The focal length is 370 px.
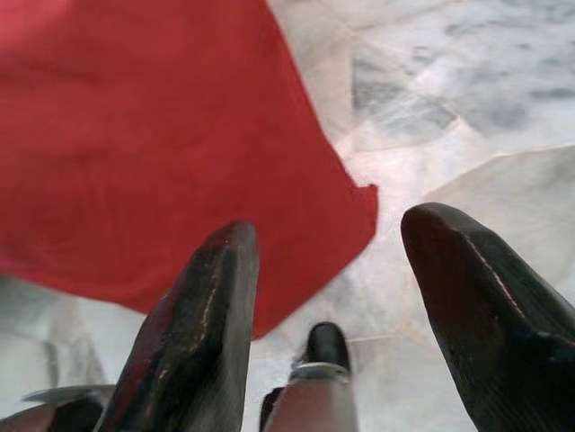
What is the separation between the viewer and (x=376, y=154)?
67.8cm

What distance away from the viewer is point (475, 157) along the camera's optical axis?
2.135 feet

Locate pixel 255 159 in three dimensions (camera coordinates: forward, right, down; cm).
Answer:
(39.2, -3.5, -5.4)

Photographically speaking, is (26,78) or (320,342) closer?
(26,78)

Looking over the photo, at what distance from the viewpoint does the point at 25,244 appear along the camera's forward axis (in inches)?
12.94

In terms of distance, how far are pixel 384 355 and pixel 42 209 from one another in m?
0.550

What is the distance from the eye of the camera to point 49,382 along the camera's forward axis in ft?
2.478

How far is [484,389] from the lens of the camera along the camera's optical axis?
0.065m

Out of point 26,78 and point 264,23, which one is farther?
point 264,23

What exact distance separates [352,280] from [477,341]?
1.948 feet

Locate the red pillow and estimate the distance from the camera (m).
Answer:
(153, 135), 0.327 m

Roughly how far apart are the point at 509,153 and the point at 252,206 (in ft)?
1.645

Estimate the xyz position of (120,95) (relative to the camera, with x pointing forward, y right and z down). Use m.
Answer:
(0.302, -0.140, -0.095)

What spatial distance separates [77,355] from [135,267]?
0.527 m

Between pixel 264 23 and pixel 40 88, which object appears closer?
pixel 40 88

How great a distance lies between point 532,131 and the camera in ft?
2.109

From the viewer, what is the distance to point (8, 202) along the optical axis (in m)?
0.306

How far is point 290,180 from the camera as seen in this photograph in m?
0.438
